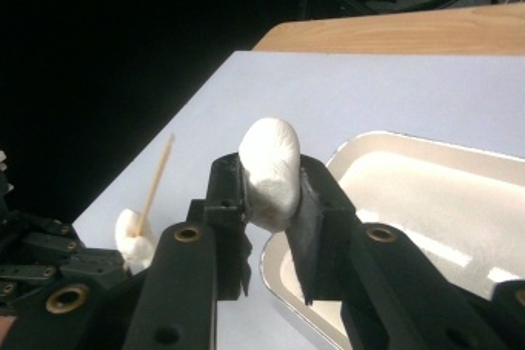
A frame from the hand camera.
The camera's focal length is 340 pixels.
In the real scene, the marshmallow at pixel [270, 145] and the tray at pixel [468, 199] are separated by 18 centimeters, point to point.
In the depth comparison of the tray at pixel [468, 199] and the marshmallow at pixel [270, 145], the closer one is the marshmallow.
